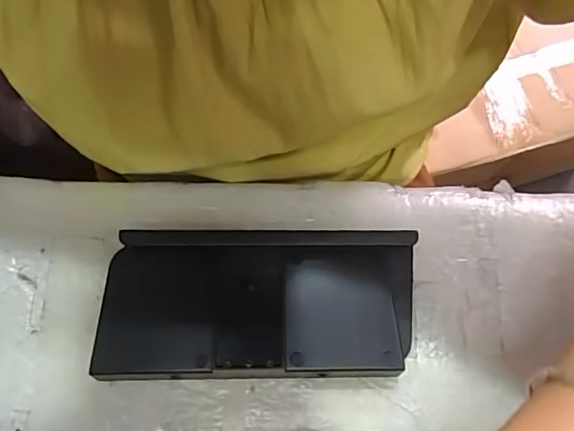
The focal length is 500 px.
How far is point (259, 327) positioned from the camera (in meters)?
0.274

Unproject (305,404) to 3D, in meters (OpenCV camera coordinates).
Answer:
(0.010, 0.106, 0.279)

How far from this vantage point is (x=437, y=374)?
286 mm

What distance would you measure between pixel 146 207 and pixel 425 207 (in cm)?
17.6

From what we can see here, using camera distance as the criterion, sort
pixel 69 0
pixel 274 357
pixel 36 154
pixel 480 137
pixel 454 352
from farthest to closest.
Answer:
pixel 36 154 > pixel 480 137 > pixel 454 352 > pixel 274 357 > pixel 69 0

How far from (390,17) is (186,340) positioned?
0.193 m

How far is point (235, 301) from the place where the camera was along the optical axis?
28.1 cm

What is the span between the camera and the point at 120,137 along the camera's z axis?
272 millimetres

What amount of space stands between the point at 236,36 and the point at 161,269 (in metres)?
0.139

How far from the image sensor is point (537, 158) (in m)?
1.084

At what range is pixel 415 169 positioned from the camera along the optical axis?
0.427m

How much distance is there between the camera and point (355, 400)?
281 mm

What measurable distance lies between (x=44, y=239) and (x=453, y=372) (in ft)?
0.836

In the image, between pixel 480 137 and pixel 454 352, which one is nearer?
pixel 454 352

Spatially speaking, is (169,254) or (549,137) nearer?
(169,254)

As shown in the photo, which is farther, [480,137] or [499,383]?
[480,137]

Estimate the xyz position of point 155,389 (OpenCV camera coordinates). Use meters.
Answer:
(-0.074, 0.097, 0.278)

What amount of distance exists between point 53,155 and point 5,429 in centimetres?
87.1

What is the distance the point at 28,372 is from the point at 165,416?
8.2 cm

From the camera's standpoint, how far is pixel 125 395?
0.907 ft

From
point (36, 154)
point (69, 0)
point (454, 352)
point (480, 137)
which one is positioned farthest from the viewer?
point (36, 154)

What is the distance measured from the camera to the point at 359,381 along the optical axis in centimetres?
28.3

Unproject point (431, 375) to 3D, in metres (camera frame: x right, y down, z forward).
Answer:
(0.083, 0.092, 0.286)
